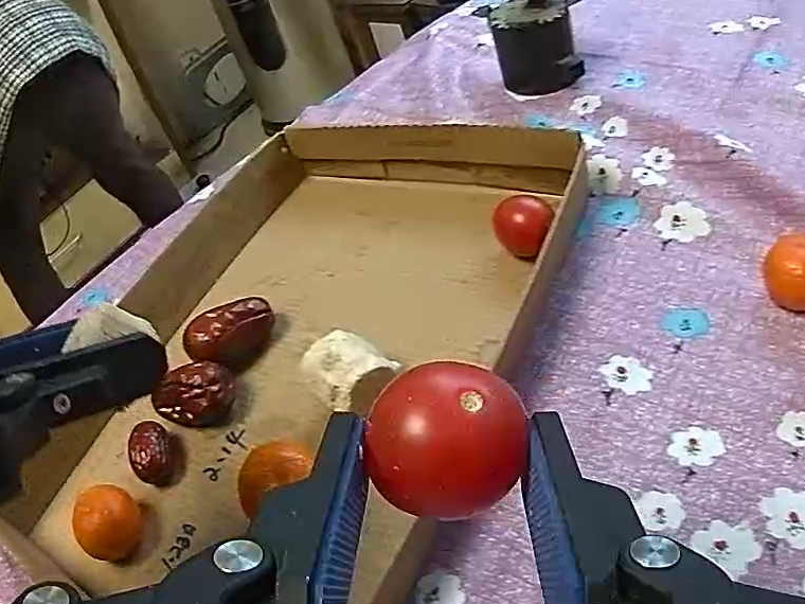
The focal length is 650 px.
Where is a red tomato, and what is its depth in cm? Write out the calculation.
Pixel: (449, 430)
Edge pixels: (365, 431), (527, 448)
Span in the image = √((527 − 365)² + (448 − 431)²) = 163 px
Real span ≈ 2.9 cm
Depth = focal length × real span ÷ span in the image = 650 × 2.9 ÷ 163 = 11.6 cm
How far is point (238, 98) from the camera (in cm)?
230.3
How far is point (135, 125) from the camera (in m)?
1.991
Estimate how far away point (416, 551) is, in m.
0.206
